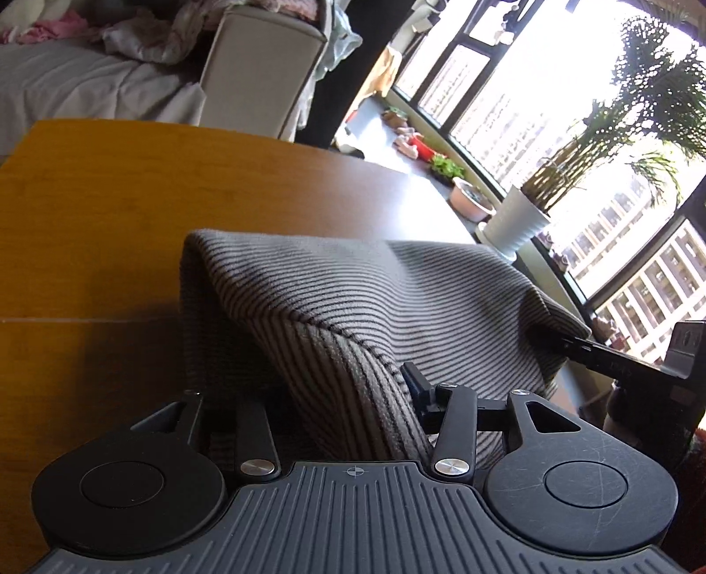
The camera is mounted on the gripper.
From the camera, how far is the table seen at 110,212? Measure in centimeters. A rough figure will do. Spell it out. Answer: twenty centimetres
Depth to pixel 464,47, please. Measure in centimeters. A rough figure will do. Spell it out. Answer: two hundred forty-six centimetres
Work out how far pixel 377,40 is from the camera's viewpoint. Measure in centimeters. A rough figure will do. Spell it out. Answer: one hundred one centimetres
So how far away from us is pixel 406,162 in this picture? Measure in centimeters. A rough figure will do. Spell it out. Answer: two hundred twenty-five centimetres
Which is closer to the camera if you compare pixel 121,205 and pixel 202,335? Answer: pixel 202,335
